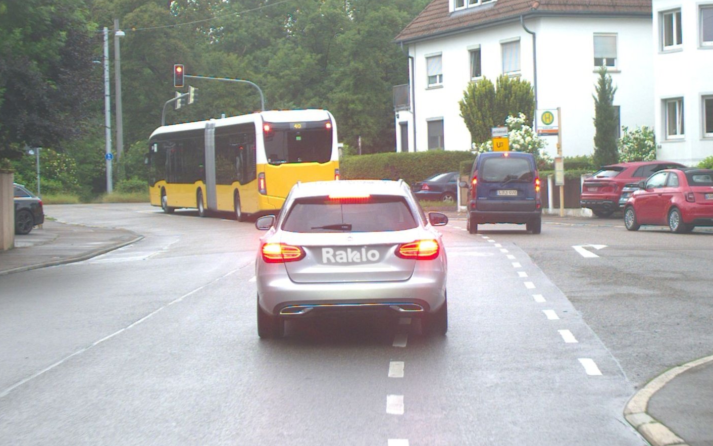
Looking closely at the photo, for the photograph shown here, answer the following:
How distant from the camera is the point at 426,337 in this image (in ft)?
48.8

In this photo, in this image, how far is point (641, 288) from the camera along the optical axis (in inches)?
872

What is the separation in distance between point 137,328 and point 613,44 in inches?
2094

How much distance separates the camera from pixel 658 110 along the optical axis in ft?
229

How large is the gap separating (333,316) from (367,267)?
51 centimetres

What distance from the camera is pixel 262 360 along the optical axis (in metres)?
14.8

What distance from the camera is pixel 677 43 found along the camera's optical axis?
2384 inches

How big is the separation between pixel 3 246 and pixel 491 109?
94.4 feet

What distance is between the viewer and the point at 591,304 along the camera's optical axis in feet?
65.0

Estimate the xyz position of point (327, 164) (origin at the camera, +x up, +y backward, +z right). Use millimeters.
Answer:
(1737, -51904, -872)

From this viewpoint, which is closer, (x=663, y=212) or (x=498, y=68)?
(x=663, y=212)

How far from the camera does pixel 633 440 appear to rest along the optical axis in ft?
35.3

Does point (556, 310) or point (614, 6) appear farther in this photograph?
point (614, 6)

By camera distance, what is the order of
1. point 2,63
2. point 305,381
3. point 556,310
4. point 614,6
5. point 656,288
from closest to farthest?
point 305,381, point 556,310, point 656,288, point 2,63, point 614,6

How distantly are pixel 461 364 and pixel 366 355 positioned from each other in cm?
101

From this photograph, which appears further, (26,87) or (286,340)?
(26,87)

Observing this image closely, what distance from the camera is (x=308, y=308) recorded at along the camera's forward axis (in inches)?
585

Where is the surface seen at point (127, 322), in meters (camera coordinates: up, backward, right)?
(-1.08, -18.87, -2.49)

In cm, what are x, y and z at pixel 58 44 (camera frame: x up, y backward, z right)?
(375, -3672, -632)

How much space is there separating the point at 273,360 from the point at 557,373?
96.8 inches

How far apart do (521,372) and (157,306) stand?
24.6 ft

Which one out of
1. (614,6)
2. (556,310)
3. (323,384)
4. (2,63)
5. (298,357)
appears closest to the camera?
(323,384)

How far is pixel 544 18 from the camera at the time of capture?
67.7 metres
